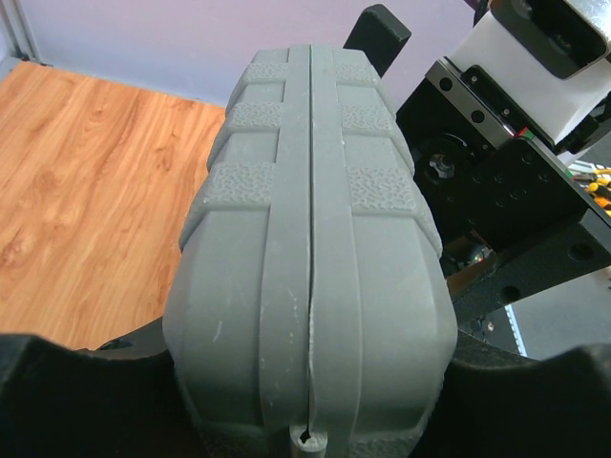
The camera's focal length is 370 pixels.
What is the depth value of the spot at (332, 281)? The camera is 68 mm from the spot at (332, 281).
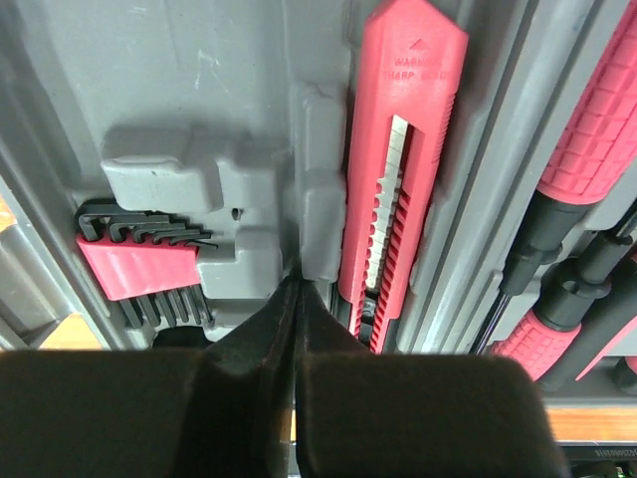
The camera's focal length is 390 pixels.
What is the depth value of the spot at (628, 217)? The camera is 113 mm from the spot at (628, 217).
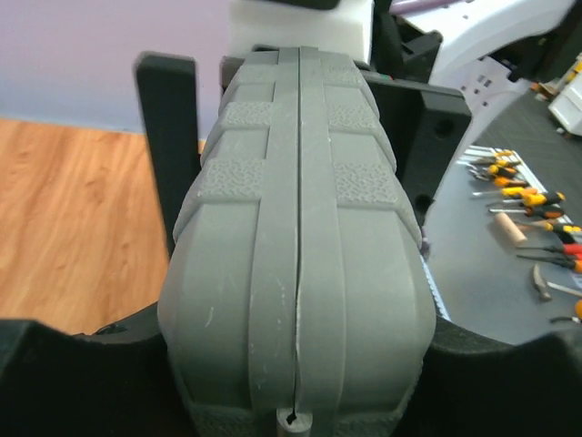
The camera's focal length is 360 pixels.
What is the depth value of the spot at (263, 86)? The camera is 120 mm from the spot at (263, 86).
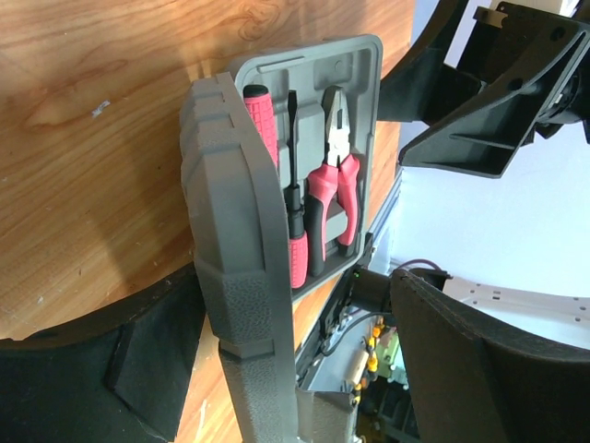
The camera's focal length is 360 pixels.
What is the depth value of the spot at (50, 50)? The camera is 122 mm from the spot at (50, 50).
